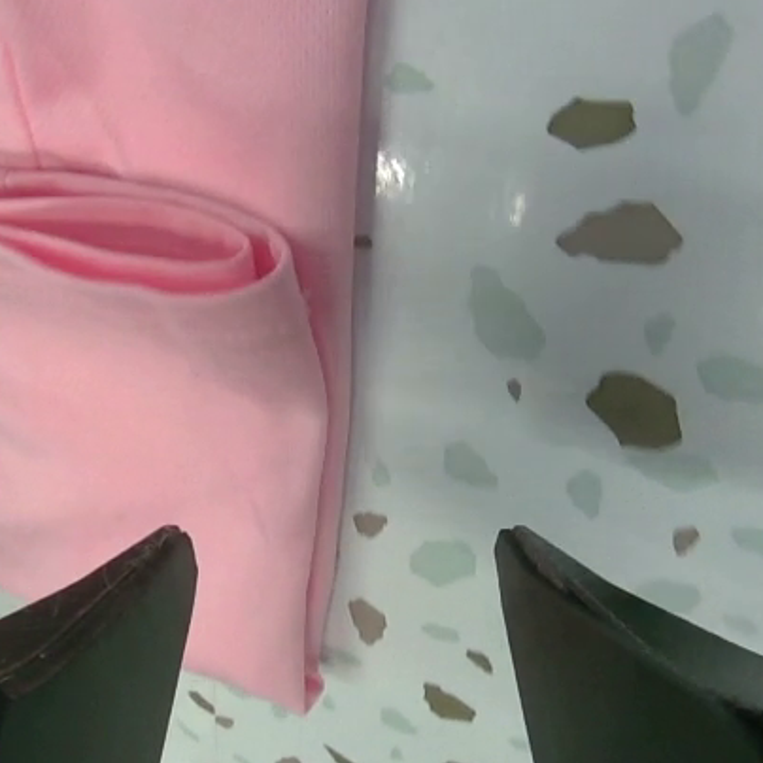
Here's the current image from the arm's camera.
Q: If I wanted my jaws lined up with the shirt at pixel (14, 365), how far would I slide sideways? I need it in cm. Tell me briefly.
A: Approximately 8.7 cm left.
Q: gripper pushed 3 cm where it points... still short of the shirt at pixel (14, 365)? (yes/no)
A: yes
